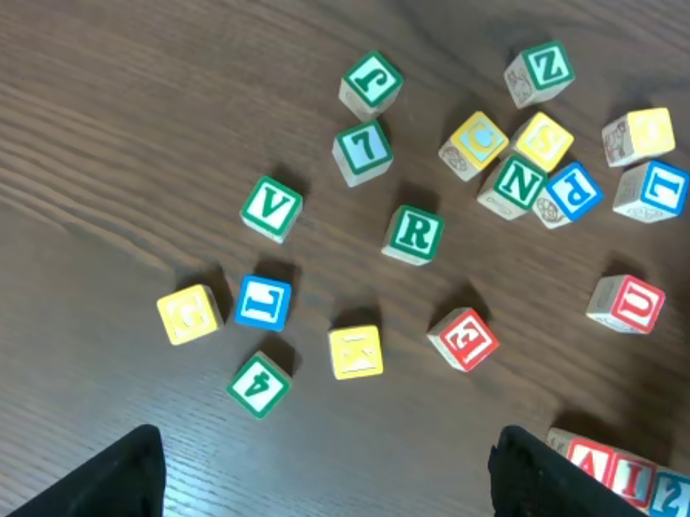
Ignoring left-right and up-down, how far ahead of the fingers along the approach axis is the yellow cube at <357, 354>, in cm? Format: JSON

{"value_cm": 19.1}

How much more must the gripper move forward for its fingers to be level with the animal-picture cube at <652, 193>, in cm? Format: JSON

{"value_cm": 25.2}

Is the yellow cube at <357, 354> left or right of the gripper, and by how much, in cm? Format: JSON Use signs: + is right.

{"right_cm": 2.1}

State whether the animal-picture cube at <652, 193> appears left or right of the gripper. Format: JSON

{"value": "right"}

